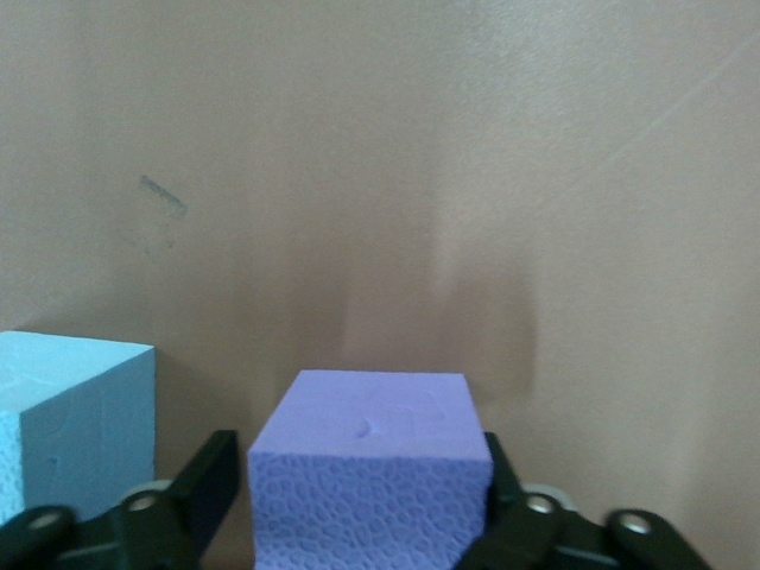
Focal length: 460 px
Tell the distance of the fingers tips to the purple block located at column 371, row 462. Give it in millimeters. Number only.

55

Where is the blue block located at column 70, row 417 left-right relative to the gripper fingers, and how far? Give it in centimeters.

left 8.1

